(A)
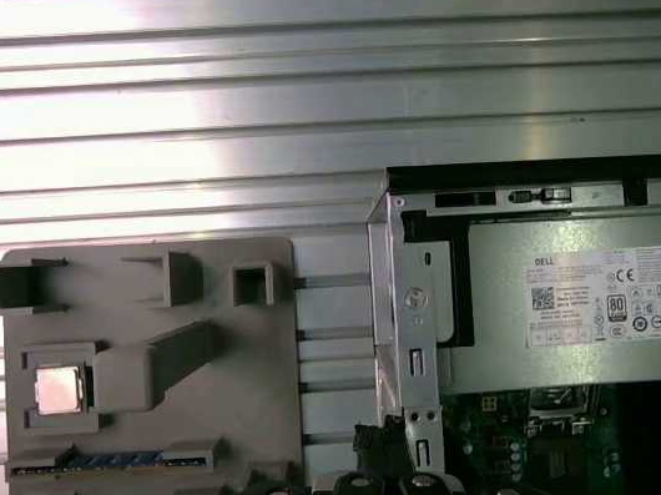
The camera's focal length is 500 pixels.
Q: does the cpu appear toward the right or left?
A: Left.
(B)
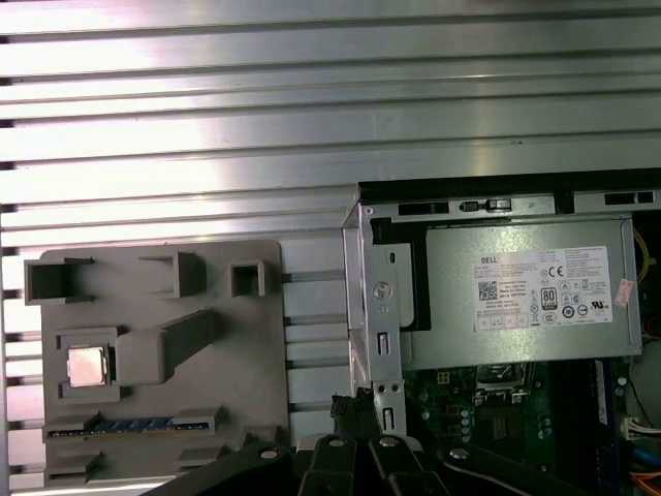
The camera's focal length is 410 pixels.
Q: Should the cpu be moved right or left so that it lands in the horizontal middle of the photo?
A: Right.
